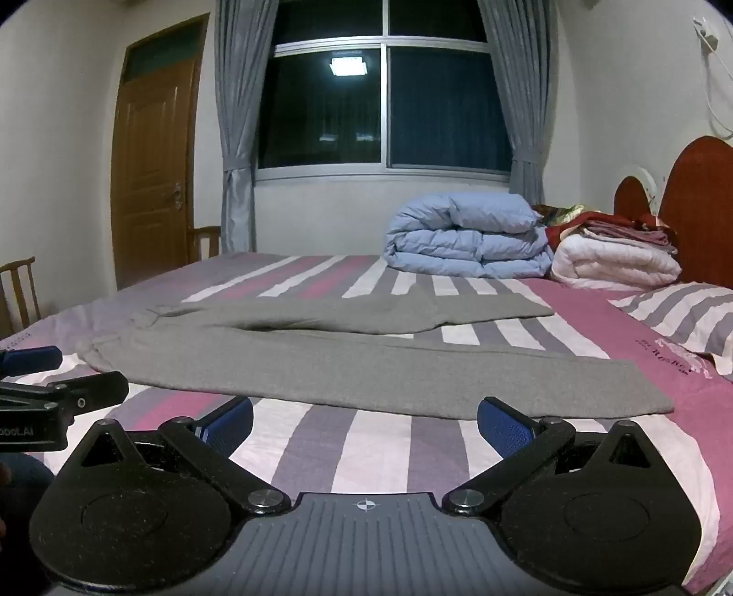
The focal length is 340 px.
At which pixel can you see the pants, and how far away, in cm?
(367, 367), 42.9 cm

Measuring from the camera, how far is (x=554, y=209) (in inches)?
45.33

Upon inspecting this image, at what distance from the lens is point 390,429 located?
30.1cm

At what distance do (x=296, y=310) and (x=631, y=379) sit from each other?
0.555m

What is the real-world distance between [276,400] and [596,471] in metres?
0.330

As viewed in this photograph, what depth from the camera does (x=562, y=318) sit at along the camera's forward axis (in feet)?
2.057

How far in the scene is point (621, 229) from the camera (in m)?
0.870

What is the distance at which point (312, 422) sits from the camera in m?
0.309

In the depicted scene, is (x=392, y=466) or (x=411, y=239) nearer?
(x=392, y=466)

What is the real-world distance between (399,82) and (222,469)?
2275 millimetres

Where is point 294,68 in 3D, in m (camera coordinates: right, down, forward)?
(-0.471, -1.643, 1.781)

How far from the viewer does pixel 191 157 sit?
1.892m

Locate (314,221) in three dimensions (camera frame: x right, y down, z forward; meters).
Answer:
(-0.307, -0.575, 1.982)

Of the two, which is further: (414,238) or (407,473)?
(414,238)

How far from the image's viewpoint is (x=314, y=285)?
873 mm

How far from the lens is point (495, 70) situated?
1.584m

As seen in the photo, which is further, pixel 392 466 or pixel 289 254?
pixel 289 254

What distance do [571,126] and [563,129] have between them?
0.250 ft
